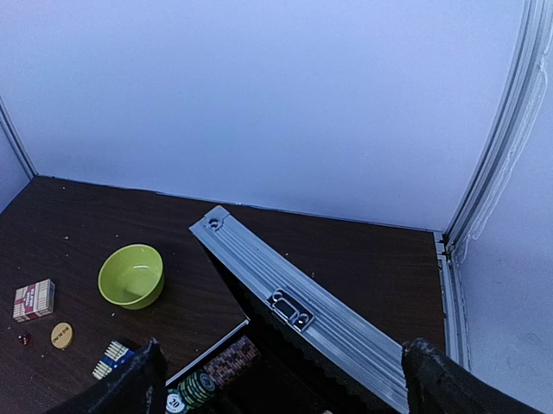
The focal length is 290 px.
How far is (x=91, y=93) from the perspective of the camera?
0.48 meters

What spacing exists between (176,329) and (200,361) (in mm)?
85

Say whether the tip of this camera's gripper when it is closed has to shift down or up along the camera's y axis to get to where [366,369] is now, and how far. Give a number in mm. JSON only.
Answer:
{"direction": "down", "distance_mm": 33}

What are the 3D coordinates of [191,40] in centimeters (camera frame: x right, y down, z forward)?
(-13.5, -24.8, 38.2)

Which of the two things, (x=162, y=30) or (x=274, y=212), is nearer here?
(x=162, y=30)

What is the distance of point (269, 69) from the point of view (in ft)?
1.29

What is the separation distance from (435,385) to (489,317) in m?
0.40

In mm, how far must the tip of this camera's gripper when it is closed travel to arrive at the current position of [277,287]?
82

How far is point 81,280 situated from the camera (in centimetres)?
44.3

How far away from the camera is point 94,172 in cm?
63.9

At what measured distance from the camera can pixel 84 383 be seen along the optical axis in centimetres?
30.9

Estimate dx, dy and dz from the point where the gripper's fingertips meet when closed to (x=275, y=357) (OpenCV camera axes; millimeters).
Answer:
(-9, 131, 232)

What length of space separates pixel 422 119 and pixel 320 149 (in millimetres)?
171

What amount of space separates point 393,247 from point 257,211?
10.43 inches

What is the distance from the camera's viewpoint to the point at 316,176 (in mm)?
505

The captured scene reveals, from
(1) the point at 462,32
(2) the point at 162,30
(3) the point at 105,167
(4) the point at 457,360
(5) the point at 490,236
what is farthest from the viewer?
(3) the point at 105,167

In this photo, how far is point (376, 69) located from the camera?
0.36 metres

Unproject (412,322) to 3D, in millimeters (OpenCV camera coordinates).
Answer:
(199, 177, 388)

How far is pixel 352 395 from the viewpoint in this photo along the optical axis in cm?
28.0

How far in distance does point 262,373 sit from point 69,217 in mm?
556

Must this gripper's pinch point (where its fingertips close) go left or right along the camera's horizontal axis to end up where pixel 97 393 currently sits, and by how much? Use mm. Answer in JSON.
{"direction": "left", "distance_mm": 51}

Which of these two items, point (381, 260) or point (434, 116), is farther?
point (381, 260)

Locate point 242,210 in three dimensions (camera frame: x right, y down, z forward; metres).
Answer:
(-0.075, 0.011, 0.571)

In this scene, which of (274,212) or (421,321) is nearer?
(421,321)

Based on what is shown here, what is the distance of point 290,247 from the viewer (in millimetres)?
500

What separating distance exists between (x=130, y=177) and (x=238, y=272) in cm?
54.9

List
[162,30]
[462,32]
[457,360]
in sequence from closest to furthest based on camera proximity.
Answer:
[462,32] → [457,360] → [162,30]
